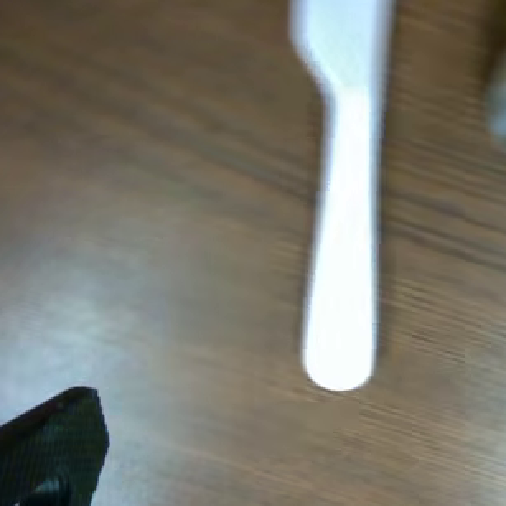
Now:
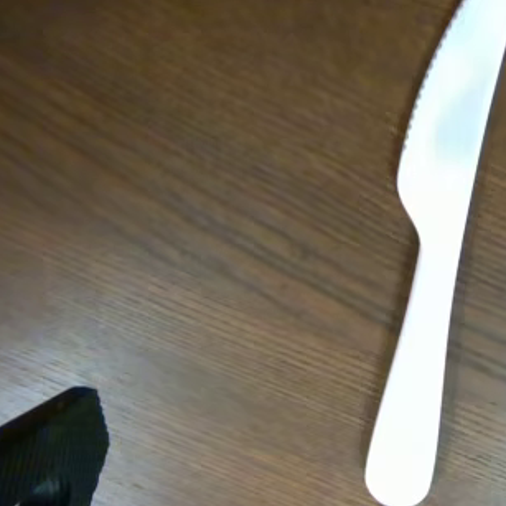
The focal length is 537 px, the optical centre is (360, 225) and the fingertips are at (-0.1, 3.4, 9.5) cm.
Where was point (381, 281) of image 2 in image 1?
[301, 153]
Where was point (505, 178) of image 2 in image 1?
[420, 18]
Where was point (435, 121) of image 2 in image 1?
out of view
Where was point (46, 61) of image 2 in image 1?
out of view
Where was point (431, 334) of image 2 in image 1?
[356, 206]
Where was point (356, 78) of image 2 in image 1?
out of view
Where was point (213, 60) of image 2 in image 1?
out of view
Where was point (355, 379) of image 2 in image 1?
[282, 262]
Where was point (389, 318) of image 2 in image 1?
[311, 193]
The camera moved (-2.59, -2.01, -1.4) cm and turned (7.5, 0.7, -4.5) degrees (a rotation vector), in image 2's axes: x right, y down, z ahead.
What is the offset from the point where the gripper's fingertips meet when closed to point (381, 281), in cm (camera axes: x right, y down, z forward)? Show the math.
In image 1: (301, 153)
Lens distortion: small
Without the rotation = (301, 153) rotated by (-7.5, -0.7, 4.5) degrees = (298, 219)
Parallax in x = 298 - 381 = -83 px
Pixels from centre = 298 - 360 = -62 px
Depth = (focal length * move right - pixels from centre * move ahead) / parallax = (537 * (-2.59) - (-62) * (-1.4)) / (-83) = (-1390.83 - 86.8) / (-83) = -1477.63 / (-83) = 17.8 cm
Right of the camera = (x - centre x) * depth / focal length = (381 - 360) * 17.8 / 537 = 0.7 cm
Down from the camera = (y - centre y) * depth / focal length = (281 - 225) * 17.8 / 537 = 1.9 cm
Offset = (right, down, depth) - fingertips = (0.7, 1.9, 17.8) - (-0.1, 3.4, 9.5) = (0.8, -1.5, 8.3) cm
Would the fingertips close on that exact spot? no
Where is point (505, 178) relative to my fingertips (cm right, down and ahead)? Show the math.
In image 1: (420, 18)
Lens distortion: small
Without the rotation = (420, 18) rotated by (-7.5, -0.7, 4.5) degrees = (424, 100)
Parallax in x = 424 - 505 = -81 px
Pixels from centre = 424 - 360 = 64 px
Depth = (focal length * move right - pixels from centre * move ahead) / parallax = (537 * (-2.59) - 64 * (-1.4)) / (-81) = (-1390.83 - (-89.6)) / (-81) = -1301.23 / (-81) = 16.1 cm
Right of the camera = (x - centre x) * depth / focal length = (505 - 360) * 16.1 / 537 = 4.3 cm
Down from the camera = (y - centre y) * depth / focal length = (178 - 225) * 16.1 / 537 = -1.4 cm
Offset = (right, down, depth) - fingertips = (4.3, -1.4, 16.1) - (-0.1, 3.4, 9.5) = (4.4, -4.8, 6.6) cm
Would the fingertips close on that exact spot? no
